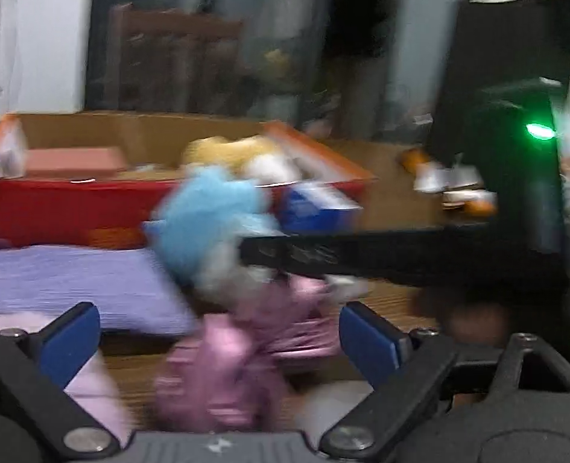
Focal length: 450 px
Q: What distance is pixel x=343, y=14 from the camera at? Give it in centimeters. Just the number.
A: 239.8
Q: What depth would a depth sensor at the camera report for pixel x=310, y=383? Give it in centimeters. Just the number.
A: 25.9
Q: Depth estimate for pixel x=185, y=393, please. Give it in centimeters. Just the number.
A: 19.9
